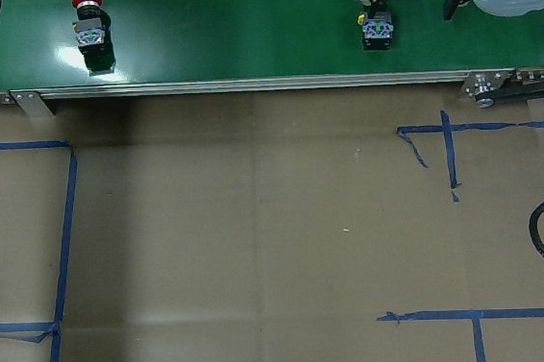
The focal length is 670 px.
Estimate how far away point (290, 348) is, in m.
0.77
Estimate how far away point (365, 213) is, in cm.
83.2
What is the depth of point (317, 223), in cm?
82.9
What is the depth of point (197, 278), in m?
0.81
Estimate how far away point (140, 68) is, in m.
0.86
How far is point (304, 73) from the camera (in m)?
0.84
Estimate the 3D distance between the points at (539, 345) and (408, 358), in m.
0.15
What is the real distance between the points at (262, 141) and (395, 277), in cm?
23.9
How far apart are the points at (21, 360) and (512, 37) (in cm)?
71.2
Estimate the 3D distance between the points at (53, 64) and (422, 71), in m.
0.47
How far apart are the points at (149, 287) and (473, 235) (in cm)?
39.6
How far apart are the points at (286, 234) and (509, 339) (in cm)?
28.1
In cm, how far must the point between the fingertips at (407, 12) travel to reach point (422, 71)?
7.8
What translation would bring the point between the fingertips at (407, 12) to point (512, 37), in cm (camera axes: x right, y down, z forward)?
13.9, 2.7, 2.8
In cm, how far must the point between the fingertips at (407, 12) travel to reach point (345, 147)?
18.6
